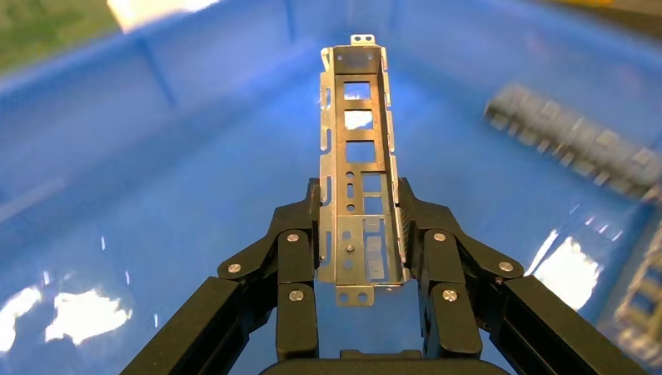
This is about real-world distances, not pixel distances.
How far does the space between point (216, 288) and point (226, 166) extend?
166mm

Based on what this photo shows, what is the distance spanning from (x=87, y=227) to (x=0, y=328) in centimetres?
6.5

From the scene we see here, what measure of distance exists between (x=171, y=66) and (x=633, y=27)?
1.486 ft

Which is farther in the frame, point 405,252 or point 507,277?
point 405,252

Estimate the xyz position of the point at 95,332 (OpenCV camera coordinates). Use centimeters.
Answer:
(-12.5, 7.7, 19.3)

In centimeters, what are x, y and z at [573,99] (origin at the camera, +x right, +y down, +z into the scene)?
(16.2, -5.9, 23.8)

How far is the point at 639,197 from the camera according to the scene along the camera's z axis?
0.218m

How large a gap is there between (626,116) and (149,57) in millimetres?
311

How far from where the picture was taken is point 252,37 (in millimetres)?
293

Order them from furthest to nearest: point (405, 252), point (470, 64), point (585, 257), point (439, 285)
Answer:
1. point (470, 64)
2. point (585, 257)
3. point (405, 252)
4. point (439, 285)

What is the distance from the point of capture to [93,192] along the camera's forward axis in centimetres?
24.3

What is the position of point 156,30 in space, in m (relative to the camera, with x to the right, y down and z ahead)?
(-0.114, -0.103, 0.238)

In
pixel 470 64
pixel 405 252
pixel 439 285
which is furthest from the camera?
pixel 470 64

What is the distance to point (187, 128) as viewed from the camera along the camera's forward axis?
10.85 inches

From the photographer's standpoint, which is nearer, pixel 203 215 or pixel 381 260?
pixel 381 260

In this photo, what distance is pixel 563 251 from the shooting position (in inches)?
8.22

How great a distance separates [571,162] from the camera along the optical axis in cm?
23.9

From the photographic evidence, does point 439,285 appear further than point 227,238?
No

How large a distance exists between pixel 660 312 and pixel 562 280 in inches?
1.65

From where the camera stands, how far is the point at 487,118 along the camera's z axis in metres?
0.268

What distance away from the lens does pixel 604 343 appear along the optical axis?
0.081 metres

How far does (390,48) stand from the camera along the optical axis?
12.97 inches

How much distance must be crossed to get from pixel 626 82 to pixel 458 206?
0.122m
